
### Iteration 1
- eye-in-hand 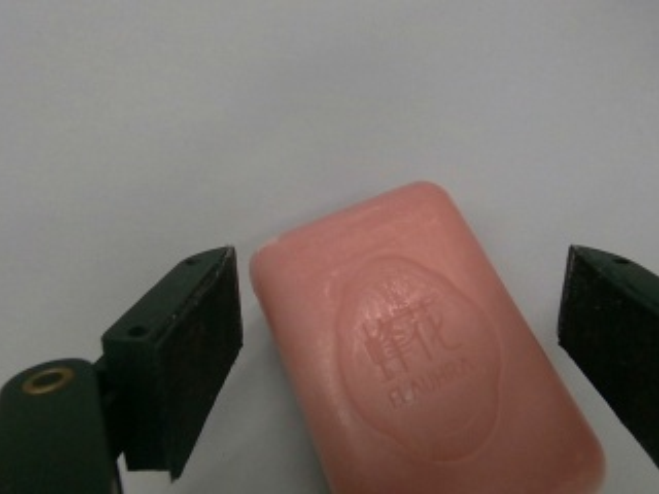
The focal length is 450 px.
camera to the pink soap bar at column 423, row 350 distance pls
Approximately 3.5 inches.
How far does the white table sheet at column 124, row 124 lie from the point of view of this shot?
6.0 inches, roughly.
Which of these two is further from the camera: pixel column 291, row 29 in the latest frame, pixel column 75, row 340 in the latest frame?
Pixel column 291, row 29 in the latest frame is the farther one.
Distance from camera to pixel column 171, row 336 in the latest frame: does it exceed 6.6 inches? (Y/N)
N

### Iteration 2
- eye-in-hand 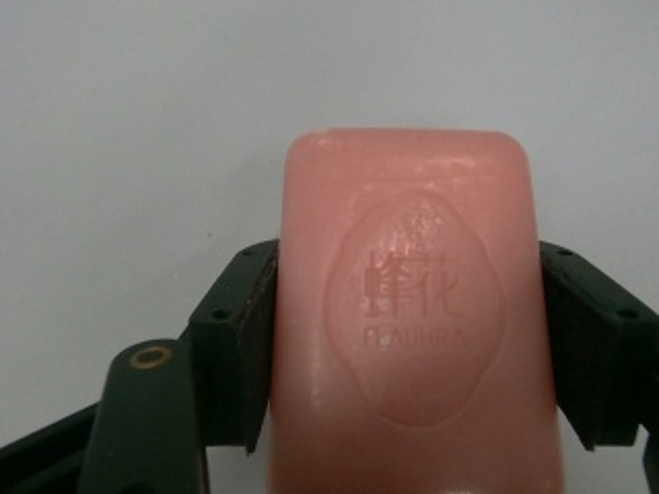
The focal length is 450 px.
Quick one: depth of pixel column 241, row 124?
5.2 inches.
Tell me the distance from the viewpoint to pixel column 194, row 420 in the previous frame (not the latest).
The camera is 3.0 inches from pixel column 194, row 420 in the previous frame (not the latest).
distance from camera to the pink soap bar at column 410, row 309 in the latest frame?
Its depth is about 2.9 inches.

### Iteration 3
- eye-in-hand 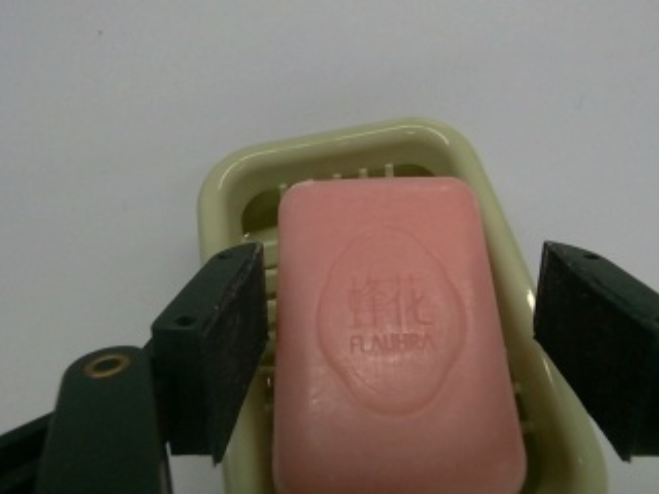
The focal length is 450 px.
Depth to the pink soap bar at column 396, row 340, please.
Depth: 3.7 inches.
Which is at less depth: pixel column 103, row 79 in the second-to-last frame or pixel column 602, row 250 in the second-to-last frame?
Pixel column 602, row 250 in the second-to-last frame is closer.
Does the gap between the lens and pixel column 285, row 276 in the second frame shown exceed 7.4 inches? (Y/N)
N
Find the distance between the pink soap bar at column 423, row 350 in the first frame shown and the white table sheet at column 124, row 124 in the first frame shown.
Straight line: 4.9 inches.
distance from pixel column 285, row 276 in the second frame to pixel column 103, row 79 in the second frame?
Straight line: 4.0 inches.
